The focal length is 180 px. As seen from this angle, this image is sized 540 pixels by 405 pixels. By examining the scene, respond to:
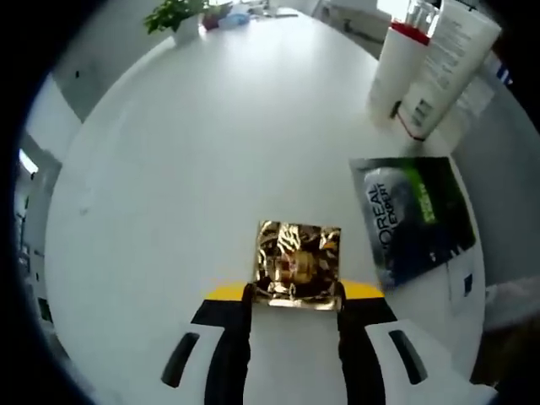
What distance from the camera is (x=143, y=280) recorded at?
0.403ft

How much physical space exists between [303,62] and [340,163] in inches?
9.04

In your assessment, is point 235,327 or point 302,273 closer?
point 235,327

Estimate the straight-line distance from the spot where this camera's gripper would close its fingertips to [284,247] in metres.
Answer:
0.022

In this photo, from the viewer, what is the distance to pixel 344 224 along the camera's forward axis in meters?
0.138

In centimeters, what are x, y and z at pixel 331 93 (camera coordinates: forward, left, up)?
(19.8, -5.9, 15.2)

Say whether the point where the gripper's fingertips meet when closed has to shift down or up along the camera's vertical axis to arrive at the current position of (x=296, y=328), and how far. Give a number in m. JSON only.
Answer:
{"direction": "down", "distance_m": 0.040}

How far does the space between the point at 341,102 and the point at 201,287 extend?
9.83 inches

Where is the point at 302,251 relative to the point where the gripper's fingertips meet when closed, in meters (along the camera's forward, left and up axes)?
(0.003, -0.014, 0.019)

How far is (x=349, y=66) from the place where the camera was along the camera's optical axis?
0.233m

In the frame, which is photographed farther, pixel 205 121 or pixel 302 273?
pixel 205 121

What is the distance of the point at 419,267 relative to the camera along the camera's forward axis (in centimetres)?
11.9

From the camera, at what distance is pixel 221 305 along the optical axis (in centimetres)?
7.7

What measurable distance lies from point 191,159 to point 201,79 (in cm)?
19.8

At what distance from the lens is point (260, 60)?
0.809 ft

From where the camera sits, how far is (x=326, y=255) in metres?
0.126

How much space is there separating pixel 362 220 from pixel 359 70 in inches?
10.92

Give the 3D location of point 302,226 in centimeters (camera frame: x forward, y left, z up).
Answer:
(13.1, -1.2, -1.4)

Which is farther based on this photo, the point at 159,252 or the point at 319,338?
the point at 159,252

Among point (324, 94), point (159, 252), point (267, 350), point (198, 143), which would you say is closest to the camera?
point (267, 350)

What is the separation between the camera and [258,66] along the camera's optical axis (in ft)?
0.773

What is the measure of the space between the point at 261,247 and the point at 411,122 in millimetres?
174

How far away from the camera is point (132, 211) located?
149 mm

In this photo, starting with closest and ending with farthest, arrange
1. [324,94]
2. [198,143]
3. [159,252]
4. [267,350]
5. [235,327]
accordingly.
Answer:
[235,327]
[267,350]
[159,252]
[198,143]
[324,94]

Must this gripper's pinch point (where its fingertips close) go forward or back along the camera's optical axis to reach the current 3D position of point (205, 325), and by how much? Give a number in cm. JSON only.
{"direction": "back", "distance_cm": 6.3}

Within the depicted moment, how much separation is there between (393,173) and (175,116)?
285 millimetres

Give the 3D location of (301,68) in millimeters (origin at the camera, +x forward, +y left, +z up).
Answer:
(226, -25, 225)
